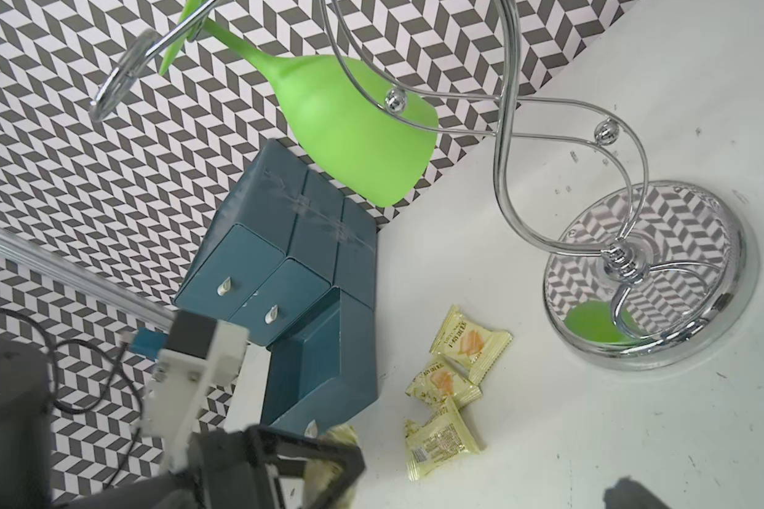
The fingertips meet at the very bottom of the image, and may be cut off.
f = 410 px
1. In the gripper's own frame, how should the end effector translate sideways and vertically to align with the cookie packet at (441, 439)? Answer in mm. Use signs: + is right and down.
[57, 204]
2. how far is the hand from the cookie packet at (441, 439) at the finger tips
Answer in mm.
291
